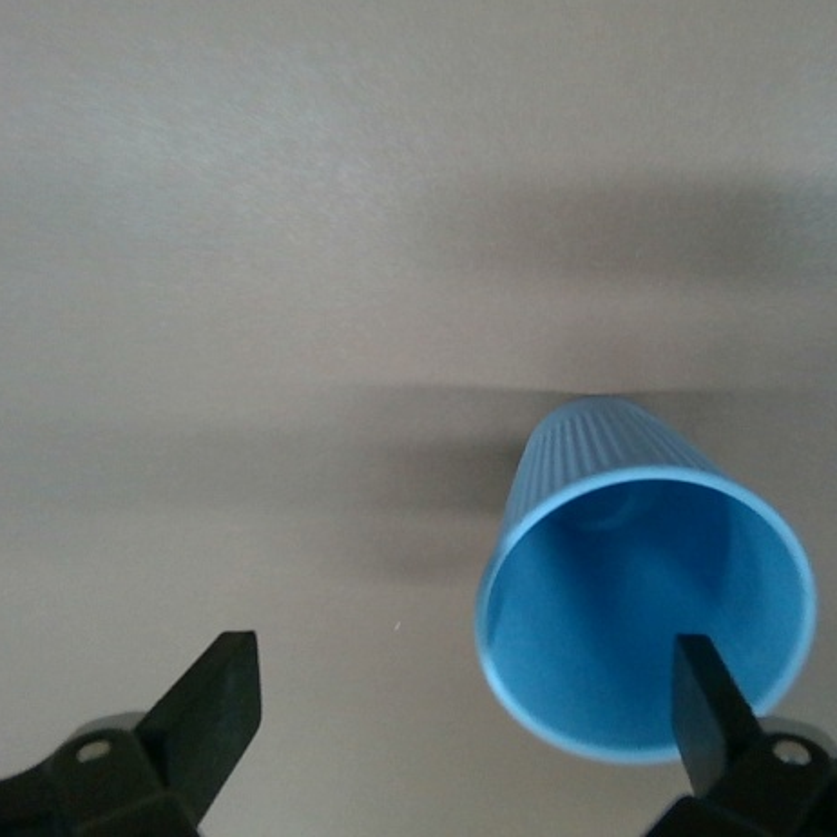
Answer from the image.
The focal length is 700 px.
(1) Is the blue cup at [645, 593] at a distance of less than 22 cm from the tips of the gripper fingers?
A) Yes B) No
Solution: A
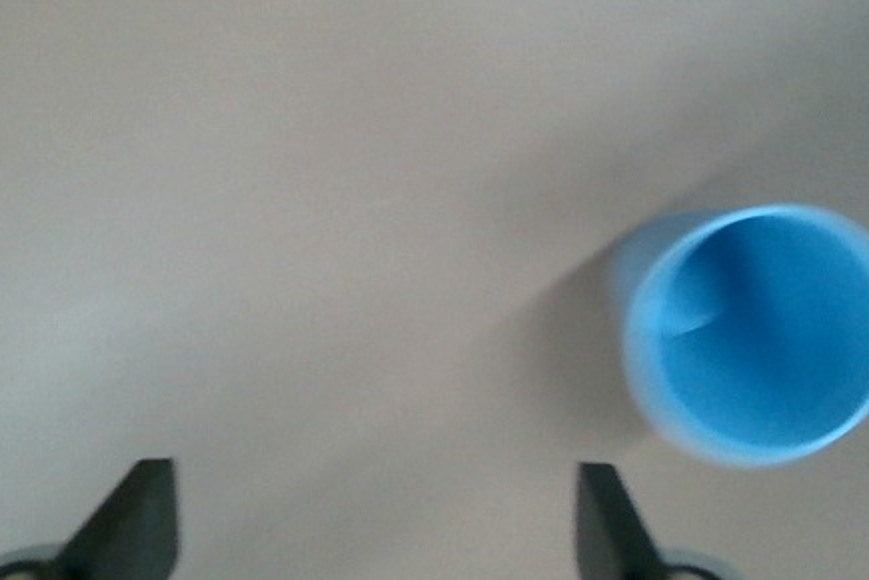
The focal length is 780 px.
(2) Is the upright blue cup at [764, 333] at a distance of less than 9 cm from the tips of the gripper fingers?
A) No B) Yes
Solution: A
